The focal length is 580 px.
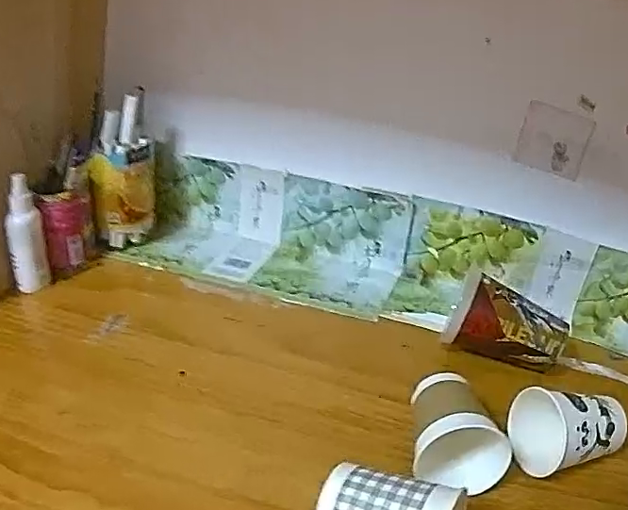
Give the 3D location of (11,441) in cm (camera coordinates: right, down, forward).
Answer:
(-26.3, 13.7, 42.6)

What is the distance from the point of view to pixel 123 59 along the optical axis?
0.69 m

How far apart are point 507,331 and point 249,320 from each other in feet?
0.84

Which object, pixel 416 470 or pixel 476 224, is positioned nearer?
pixel 416 470

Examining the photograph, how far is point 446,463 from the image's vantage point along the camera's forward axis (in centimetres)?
39.9

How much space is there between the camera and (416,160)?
62.4 cm

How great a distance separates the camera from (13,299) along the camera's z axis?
60.5 centimetres

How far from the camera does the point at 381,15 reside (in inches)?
22.42

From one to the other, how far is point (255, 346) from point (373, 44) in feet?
1.09

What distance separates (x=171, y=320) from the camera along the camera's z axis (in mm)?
581

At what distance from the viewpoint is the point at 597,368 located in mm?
554

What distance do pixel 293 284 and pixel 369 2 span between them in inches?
12.54

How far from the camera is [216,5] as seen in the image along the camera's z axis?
62.1cm

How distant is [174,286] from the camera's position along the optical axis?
0.64 meters

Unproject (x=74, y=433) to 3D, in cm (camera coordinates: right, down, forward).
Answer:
(-20.5, 13.5, 44.0)

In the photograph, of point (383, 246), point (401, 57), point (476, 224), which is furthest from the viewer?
point (383, 246)

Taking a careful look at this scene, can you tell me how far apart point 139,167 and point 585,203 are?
50.1 cm

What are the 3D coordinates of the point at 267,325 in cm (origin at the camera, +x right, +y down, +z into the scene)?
(-4.7, 7.0, 58.0)

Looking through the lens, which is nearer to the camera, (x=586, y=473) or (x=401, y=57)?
(x=586, y=473)

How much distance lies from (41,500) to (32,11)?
0.49 m

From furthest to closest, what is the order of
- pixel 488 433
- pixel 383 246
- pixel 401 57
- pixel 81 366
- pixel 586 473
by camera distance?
1. pixel 383 246
2. pixel 401 57
3. pixel 81 366
4. pixel 586 473
5. pixel 488 433

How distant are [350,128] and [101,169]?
286 mm

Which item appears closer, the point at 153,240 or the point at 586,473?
the point at 586,473
